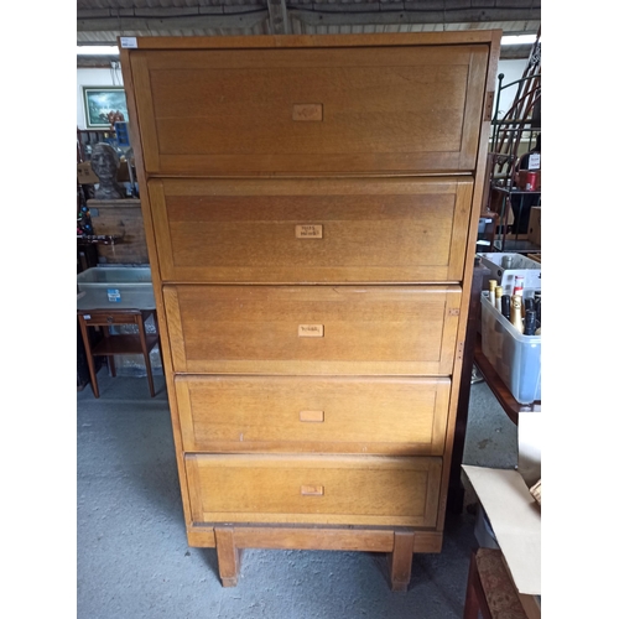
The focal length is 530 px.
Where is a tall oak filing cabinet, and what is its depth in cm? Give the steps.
Pixel: (315, 279)
Edges: (310, 36), (315, 546)
Span in the image = √((315 − 310)² + (546 − 36)²) = 510 px
Real span ≈ 140.1 cm
Distance = focal length × real span / span in the image = 530 × 140.1 / 510 = 145.6 cm
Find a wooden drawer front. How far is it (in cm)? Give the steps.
Pixel: (311, 109)
Edges: (138, 112), (482, 107)
Span in the image = √((482 − 138)² + (112 − 107)²) = 344 px
Real span ≈ 85.7 cm
Distance = focal length × real span / span in the image = 530 × 85.7 / 344 = 132.0 cm
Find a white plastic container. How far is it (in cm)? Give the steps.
Pixel: (511, 353)
Edges: (482, 292), (535, 400)
Span in the image = √((535 − 482)² + (400 − 292)²) = 120 px
Real span ≈ 36.9 cm
Distance = focal length × real span / span in the image = 530 × 36.9 / 120 = 163.0 cm
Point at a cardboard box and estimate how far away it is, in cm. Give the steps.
Pixel: (516, 506)
Edges: (521, 412), (521, 601)
Span in the image = 601 − 412 = 189 px
Real span ≈ 48.9 cm
Distance = focal length × real span / span in the image = 530 × 48.9 / 189 = 137.1 cm
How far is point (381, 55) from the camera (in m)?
1.28
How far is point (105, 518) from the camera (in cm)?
221.2
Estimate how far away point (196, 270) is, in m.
1.48
